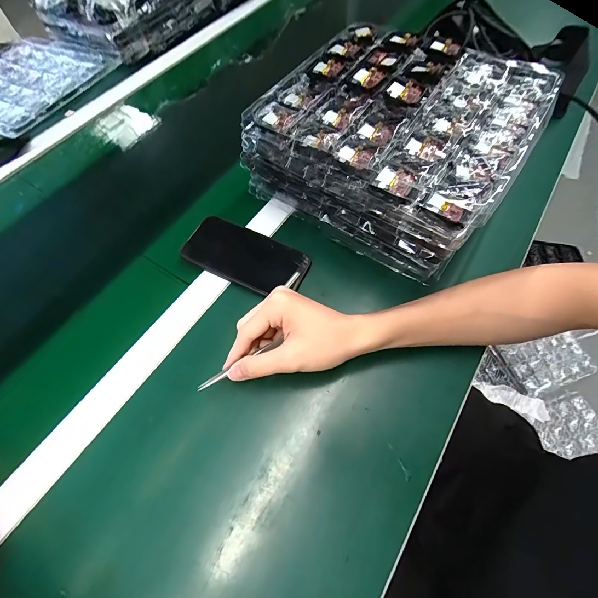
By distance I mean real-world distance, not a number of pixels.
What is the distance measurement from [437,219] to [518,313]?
127 mm

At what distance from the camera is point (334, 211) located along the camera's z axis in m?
0.377

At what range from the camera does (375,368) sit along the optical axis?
1.130 ft

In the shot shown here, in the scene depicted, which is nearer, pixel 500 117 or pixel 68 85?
pixel 500 117

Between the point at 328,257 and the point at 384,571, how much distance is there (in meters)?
0.342

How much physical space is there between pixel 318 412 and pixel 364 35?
19.14 inches

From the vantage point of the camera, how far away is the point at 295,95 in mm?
397

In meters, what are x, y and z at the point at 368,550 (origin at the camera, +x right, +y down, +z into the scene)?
(0.063, 0.225, 0.286)

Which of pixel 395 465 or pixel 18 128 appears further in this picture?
pixel 18 128

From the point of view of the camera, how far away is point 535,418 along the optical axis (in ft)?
3.060

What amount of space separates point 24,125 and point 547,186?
97.1 cm

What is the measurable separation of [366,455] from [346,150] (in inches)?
12.45

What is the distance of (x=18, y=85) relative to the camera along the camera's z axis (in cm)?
59.5

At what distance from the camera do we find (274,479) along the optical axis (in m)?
0.305

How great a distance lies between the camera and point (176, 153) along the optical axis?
41.30 inches

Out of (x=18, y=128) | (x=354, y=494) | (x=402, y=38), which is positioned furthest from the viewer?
(x=18, y=128)

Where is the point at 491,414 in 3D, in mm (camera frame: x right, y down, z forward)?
(306, 183, 506)

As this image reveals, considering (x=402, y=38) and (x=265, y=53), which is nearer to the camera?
(x=402, y=38)

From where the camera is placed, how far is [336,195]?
14.15 inches

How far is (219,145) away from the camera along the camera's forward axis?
104.8cm

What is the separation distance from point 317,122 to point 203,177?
882 millimetres

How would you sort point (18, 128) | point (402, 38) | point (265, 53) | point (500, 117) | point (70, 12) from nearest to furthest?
point (500, 117)
point (402, 38)
point (18, 128)
point (70, 12)
point (265, 53)

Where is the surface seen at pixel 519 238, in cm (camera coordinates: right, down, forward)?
(50.9, -14.0, 73.6)
